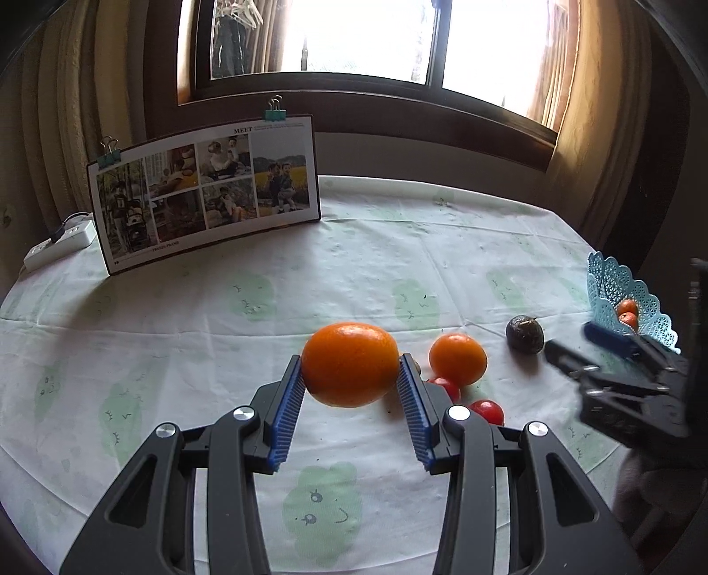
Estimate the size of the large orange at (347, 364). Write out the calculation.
Actual span: about 4.1 cm
Opposite edges: (301, 364), (399, 364)
Apparent span = 399 - 301 = 98 px
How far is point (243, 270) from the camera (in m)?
0.27
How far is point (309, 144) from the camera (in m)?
0.30
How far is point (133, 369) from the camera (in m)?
0.17
